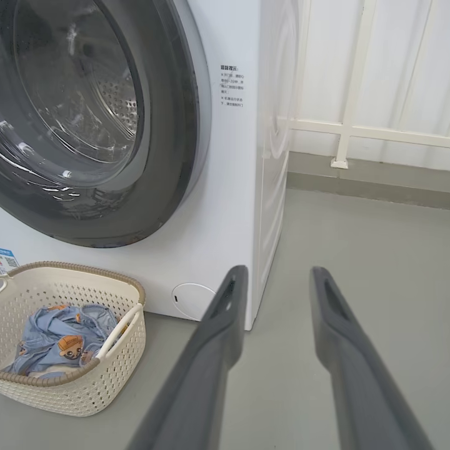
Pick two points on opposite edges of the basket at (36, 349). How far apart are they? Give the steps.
Physical size ≈ 23.9 cm
Edges: (19, 401), (65, 264)
Apparent size = √((65 − 19)² + (401 − 264)²) = 145 px
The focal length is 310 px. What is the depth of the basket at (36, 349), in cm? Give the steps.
Distance from the camera = focal length × physical size / apparent size = 310 × 23.9 / 145 = 51.1 cm
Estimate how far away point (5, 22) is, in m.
0.42
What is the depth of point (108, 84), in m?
0.45
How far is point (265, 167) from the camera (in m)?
0.48
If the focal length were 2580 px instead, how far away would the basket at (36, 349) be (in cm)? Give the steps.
Distance from the camera = focal length × physical size / apparent size = 2580 × 23.9 / 145 = 425.3 cm
